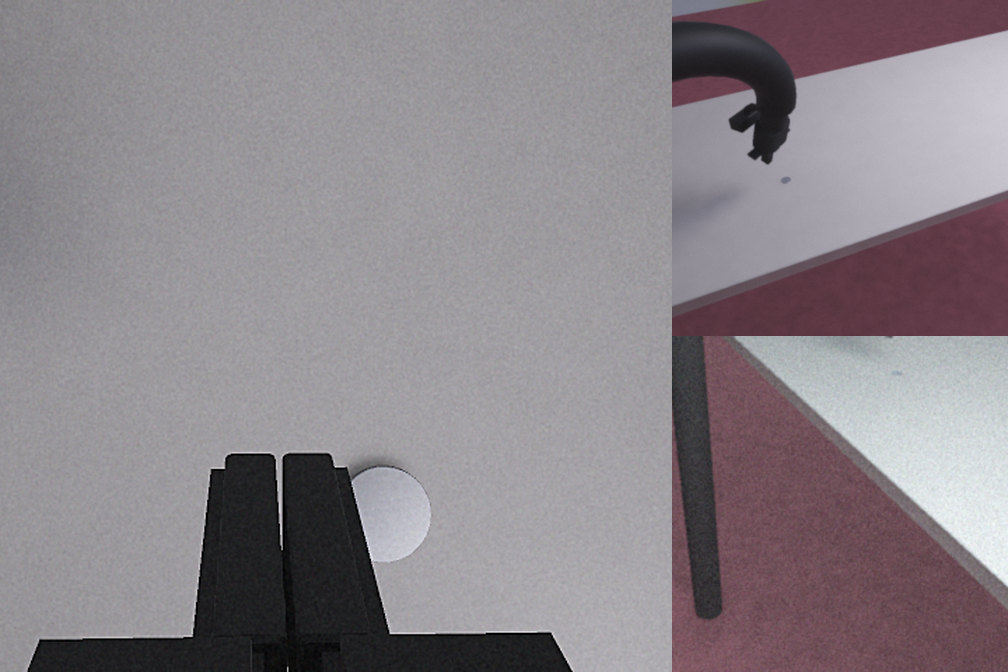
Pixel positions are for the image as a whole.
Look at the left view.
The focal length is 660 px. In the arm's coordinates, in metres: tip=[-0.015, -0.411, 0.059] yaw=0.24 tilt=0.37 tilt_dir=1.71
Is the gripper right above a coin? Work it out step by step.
Coin: at (390, 511)
Spot straight below the gripper: (257, 441)
Error right in the picture: about 0.032 m
Error up in the picture: about -0.017 m
Picture right, in the arm's axes = (cos(yaw), sin(yaw)) = (cos(0.24), sin(0.24)) = (0.971, 0.238)
Picture up, in the arm's axes = (-sin(yaw), cos(yaw)) = (-0.238, 0.971)
Move = error right * picture right + error up * picture up = 0.032 * (0.971, 0.238) + (-0.017) * (-0.238, 0.971) = (0.035, -0.009) m
Target = tip + move = (-0.015, -0.411) + (0.035, -0.009) = (0.020, -0.420) m
Distance to move = sqrt(0.035^2 + (-0.009)^2) = 0.036 m
Lined up (within 0.02 m)? 0.036 >= 0.02, so no
